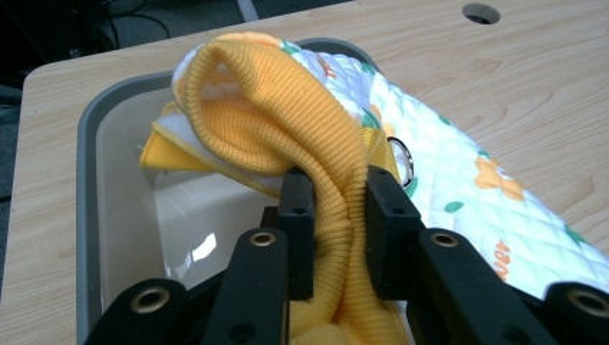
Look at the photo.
What depth does the camera see the orange ribbed cuff near (338, 209) at? (in inches) No need to be exact. Answer: Looks like 4 in.
From the camera, how far is pixel (82, 30)? (in inches) No need to be exact. Answer: Close to 48 in.
What depth does the camera see pixel (78, 68) at? (in inches) No need to be exact. Answer: 13 in, roughly.
checking depth order, pixel (137, 82) or pixel (428, 42) nearer the camera? Answer: Pixel (137, 82) is nearer the lens.
depth check: pixel (249, 200) vs pixel (371, 216), which is farther Answer: Farther: pixel (249, 200)
how far is the orange ribbed cuff near (338, 209) from pixel (78, 68) in real life
(in inches) No need to be exact. Answer: I'd say 15 in.
How far into the scene is pixel (345, 311), counting from the camera? (in inches) No need to be exact. Answer: 4 in or so.
